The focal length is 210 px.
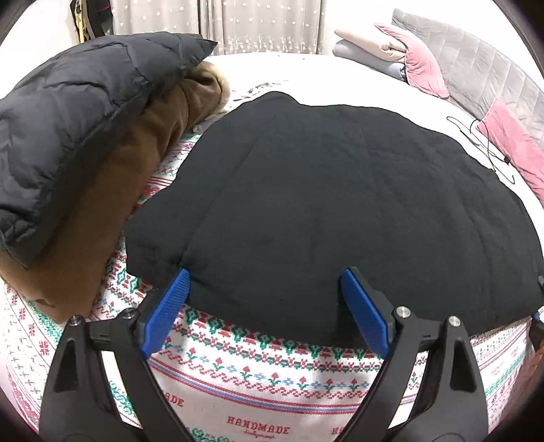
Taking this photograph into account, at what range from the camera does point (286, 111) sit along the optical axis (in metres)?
0.247

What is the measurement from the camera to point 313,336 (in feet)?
0.323

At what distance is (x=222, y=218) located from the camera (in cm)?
13.3

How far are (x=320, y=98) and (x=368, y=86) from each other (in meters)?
0.336

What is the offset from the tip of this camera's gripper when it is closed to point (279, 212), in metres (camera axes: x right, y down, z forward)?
(0.011, -0.037, 0.007)

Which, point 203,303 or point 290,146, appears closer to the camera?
point 203,303

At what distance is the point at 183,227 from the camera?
129mm

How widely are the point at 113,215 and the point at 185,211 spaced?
0.080 m

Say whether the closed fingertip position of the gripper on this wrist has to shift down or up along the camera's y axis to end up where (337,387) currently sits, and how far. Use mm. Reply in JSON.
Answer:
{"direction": "down", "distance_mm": 71}

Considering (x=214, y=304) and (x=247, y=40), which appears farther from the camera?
(x=247, y=40)

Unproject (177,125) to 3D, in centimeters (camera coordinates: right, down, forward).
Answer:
(-11.0, -11.6, 24.0)

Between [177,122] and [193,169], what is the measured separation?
0.119 meters

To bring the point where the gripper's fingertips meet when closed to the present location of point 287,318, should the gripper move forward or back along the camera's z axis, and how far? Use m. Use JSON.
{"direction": "back", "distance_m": 0.029}

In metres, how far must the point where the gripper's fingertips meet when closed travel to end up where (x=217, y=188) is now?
0.066

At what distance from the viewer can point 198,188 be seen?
151 mm

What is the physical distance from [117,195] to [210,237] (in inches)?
4.29

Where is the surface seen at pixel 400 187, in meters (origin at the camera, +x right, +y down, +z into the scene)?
(0.128, -0.026, 0.166)

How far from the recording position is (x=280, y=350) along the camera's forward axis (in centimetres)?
11.1

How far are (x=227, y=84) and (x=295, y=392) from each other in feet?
1.281

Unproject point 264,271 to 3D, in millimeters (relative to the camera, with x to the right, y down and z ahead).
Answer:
(1, 31, 114)

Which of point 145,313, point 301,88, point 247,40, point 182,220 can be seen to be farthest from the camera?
point 247,40

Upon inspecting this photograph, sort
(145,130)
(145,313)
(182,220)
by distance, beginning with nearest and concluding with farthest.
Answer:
(145,313) → (182,220) → (145,130)

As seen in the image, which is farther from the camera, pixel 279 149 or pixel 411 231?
pixel 279 149

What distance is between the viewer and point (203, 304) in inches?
4.31

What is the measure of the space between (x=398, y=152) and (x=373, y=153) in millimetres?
43

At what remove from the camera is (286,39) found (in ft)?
5.068

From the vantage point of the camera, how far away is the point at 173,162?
0.781 ft
